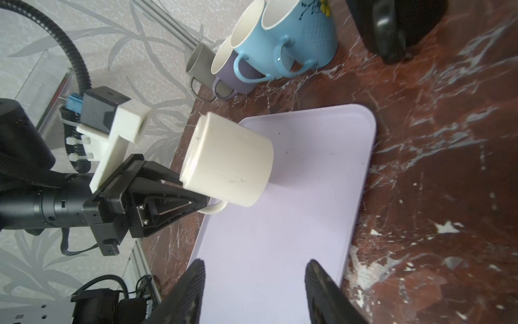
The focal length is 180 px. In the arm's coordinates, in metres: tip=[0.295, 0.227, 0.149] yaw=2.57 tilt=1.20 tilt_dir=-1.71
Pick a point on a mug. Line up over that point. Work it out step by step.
Mug: at (227, 164)
Going straight down, the gripper lands at: (354, 272)
Error right in the picture ≈ -0.050 m
Error up in the picture ≈ 0.085 m
Picture right, in the arm's axes = (cos(yaw), sin(yaw)) = (cos(2.57), sin(2.57)) = (-0.841, 0.541)
Picture up, in the arm's axes = (-sin(yaw), cos(yaw)) = (-0.541, -0.841)
Move = error right × picture right + error up × picture up = -0.050 × (-0.841, 0.541) + 0.085 × (-0.541, -0.841) = (-0.004, -0.099) m
New position = tip + move = (0.295, 0.227) + (-0.004, -0.099) = (0.291, 0.128) m
Distance to move = √((-0.004)² + (-0.099)²) = 0.099 m
Lined up already (within 0.02 m)? 0.099 ≥ 0.02, so no
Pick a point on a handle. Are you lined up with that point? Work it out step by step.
Handle: at (286, 42)
Going straight down, the gripper lands at: (354, 272)
Error right in the picture ≈ 0.018 m (measured in the arm's xy plane; from this camera angle, the point appears left of the landing spot)
Error up in the picture ≈ 0.244 m
Picture right, in the arm's axes = (cos(yaw), sin(yaw)) = (cos(2.57), sin(2.57)) = (-0.841, 0.541)
Picture up, in the arm's axes = (-sin(yaw), cos(yaw)) = (-0.541, -0.841)
Move = error right × picture right + error up × picture up = 0.018 × (-0.841, 0.541) + 0.244 × (-0.541, -0.841) = (-0.147, -0.195) m
New position = tip + move = (0.295, 0.227) + (-0.147, -0.195) = (0.148, 0.032) m
Distance to move = √((-0.147)² + (-0.195)²) = 0.244 m
Lined up (within 0.02 m)? 0.244 ≥ 0.02, so no
